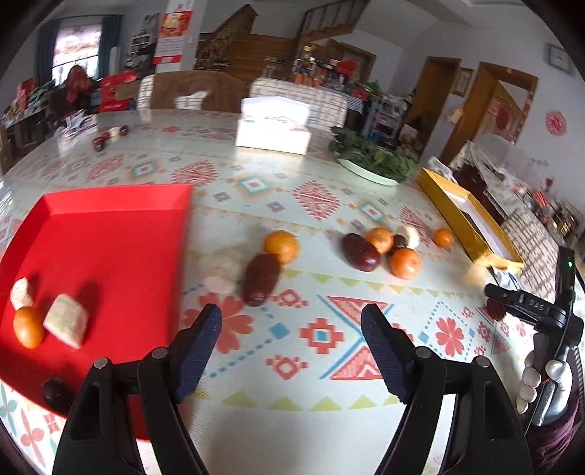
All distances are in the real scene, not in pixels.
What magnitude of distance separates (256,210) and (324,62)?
10.779ft

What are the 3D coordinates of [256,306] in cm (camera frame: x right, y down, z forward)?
(-2.8, 4.8, 17.4)

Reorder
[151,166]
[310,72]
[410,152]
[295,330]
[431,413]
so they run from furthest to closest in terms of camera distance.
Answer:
[410,152] > [310,72] > [151,166] > [295,330] > [431,413]

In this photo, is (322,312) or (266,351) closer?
(266,351)

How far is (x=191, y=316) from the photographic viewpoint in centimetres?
15.9

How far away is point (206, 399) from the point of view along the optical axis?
4.67 inches

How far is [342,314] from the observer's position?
0.195 metres

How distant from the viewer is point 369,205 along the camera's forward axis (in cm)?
35.2

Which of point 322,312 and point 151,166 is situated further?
point 151,166

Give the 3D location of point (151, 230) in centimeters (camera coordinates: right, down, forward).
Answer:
(-14.8, -1.7, 20.5)

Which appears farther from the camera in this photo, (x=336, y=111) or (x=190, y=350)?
(x=336, y=111)

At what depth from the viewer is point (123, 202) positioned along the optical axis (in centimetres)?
20.7

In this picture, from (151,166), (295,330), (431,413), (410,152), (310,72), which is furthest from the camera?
(410,152)

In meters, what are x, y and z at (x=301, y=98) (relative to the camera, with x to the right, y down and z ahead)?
(0.041, -0.611, 0.784)

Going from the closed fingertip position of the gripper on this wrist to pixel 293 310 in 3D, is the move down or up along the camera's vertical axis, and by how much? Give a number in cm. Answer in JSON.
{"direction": "down", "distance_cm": 2.0}

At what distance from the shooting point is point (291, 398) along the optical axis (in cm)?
13.4

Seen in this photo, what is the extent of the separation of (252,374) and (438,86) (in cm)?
393.8

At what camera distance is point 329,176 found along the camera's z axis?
0.396 metres

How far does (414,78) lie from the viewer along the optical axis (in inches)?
110.30

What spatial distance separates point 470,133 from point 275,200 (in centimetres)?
292.0

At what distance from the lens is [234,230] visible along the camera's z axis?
0.240 meters

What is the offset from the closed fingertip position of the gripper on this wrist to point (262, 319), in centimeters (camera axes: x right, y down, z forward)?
(-2.4, 2.5, 4.4)

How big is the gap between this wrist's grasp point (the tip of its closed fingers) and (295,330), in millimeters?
56

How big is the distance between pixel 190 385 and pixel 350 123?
3.765 metres

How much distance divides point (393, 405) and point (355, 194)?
1.050ft

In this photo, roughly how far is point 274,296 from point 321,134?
56.6 centimetres

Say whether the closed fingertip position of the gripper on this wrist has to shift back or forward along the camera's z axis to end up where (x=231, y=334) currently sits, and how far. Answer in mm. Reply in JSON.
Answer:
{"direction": "forward", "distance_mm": 28}
